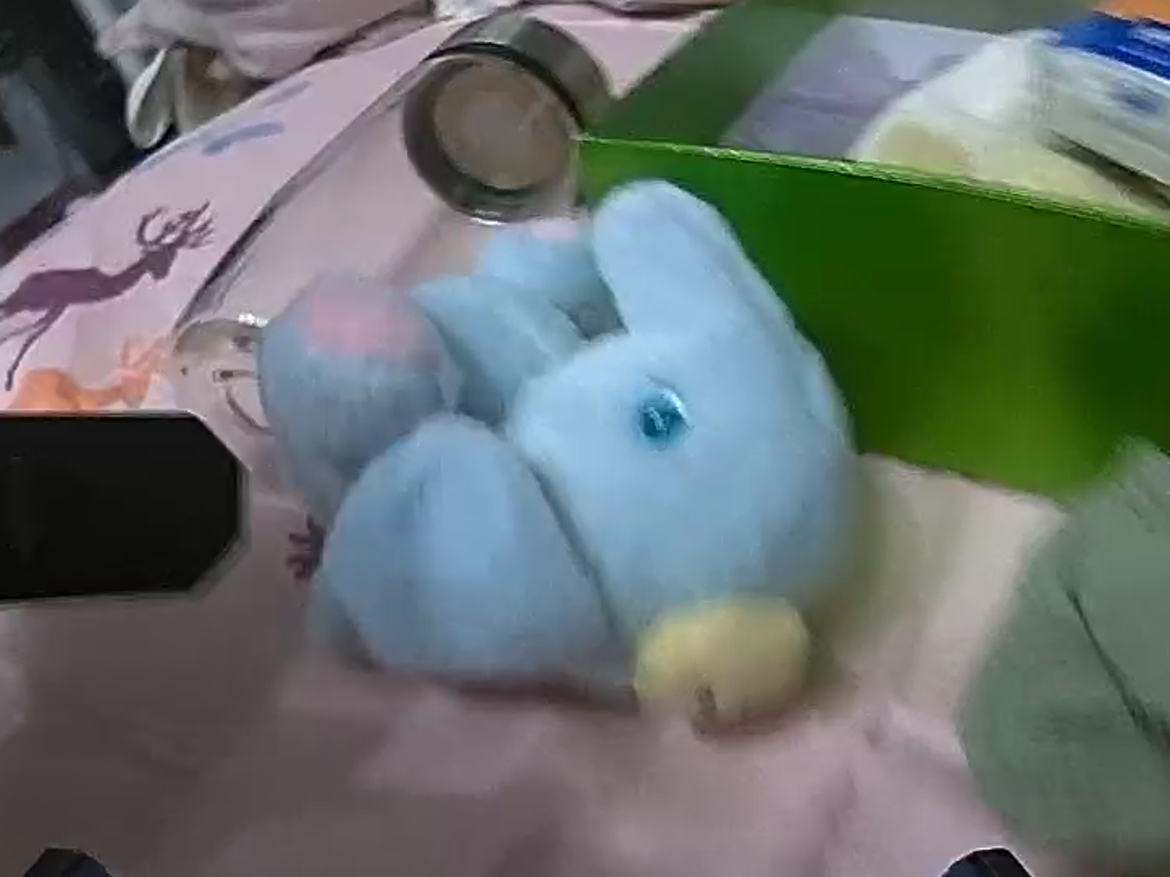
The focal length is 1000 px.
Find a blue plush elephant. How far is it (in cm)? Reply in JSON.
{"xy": [577, 461], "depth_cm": 14.4}
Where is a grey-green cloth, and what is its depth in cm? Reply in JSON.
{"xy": [1133, 722], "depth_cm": 12.6}
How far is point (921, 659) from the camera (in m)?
0.17
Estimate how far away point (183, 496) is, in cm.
9.1
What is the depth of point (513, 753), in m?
0.17
